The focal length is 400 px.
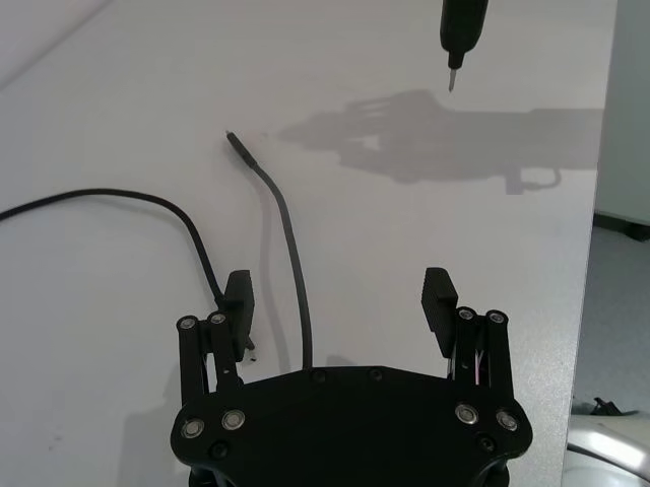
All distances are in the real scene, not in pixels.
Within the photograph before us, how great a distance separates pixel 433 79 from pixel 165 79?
0.791 ft

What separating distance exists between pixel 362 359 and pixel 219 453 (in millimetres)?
128

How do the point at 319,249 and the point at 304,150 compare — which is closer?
the point at 319,249

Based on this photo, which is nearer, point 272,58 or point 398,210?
point 398,210

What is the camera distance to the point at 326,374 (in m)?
0.114

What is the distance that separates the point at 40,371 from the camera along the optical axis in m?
0.213

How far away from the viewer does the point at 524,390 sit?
19.9 cm

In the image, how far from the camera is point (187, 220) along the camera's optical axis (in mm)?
267

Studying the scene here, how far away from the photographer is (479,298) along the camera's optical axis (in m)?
0.230

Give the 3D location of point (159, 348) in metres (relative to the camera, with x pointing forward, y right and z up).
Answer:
(0.221, -0.091, -0.058)

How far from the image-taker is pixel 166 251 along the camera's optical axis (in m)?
0.257

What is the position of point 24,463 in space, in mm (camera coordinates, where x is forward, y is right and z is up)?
(187, -141, -103)

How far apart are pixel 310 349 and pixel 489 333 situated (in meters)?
0.106

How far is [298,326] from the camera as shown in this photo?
226 millimetres

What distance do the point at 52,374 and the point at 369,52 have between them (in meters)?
0.357

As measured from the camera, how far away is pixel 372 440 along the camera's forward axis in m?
0.095

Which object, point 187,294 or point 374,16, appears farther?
point 374,16

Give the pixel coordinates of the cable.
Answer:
(289, 244)
